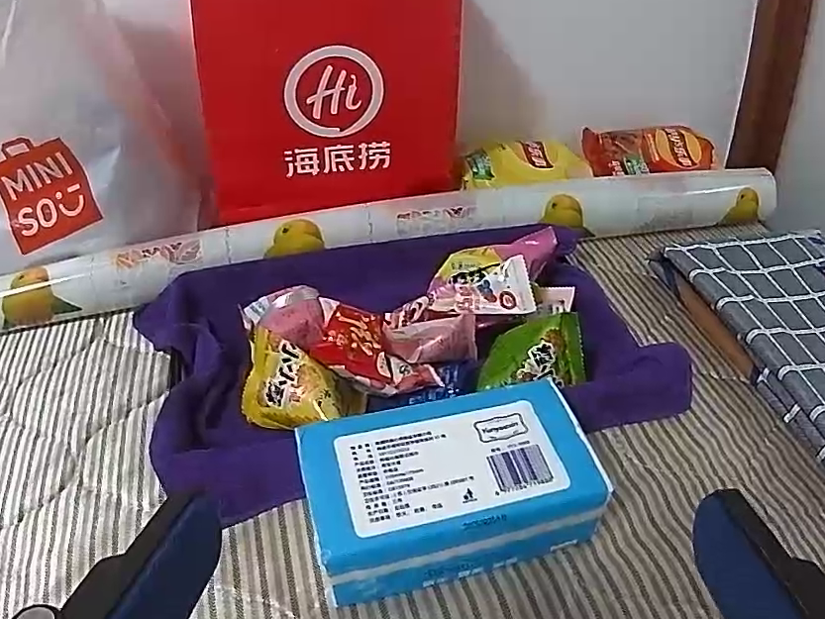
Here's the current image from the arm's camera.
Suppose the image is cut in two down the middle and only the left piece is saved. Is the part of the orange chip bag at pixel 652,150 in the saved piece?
no

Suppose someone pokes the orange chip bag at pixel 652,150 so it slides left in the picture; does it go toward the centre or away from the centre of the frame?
toward the centre

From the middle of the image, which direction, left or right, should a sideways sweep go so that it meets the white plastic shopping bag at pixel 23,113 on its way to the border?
left

